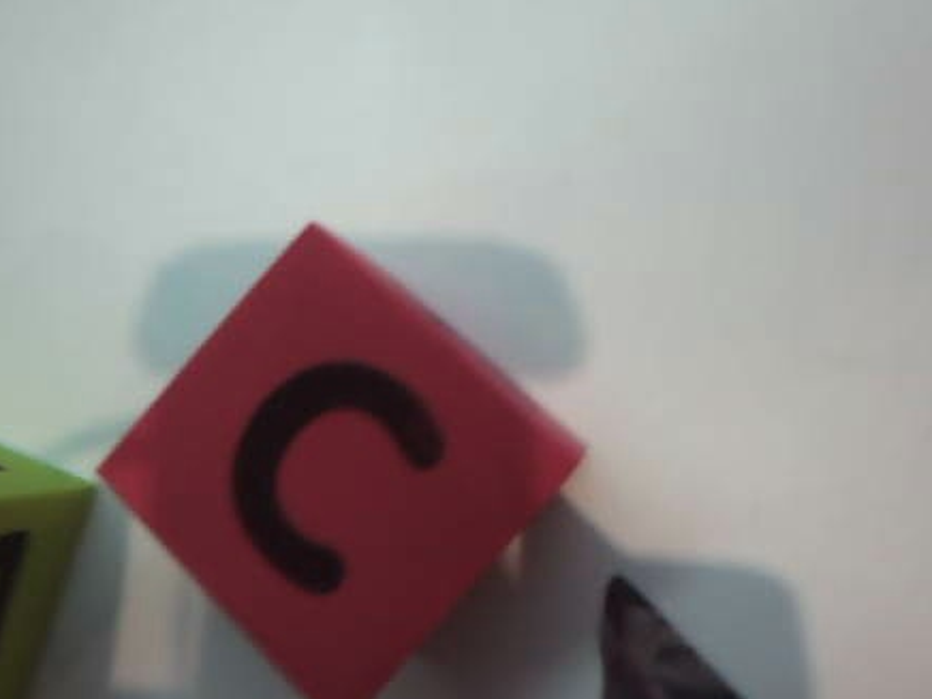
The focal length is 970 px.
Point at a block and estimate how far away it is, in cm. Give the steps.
Pixel: (336, 464)
Opposite edges: (216, 601), (454, 333)
Span in pixels = sqrt((454 - 216)^2 + (601 - 333)^2) = 358 px
True span ≈ 5.0 cm
Depth = focal length * true span / span in pixels = 970 * 5.0 / 358 = 13.5 cm
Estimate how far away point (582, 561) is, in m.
0.170
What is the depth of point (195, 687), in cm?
18.4
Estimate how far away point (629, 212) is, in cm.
17.9
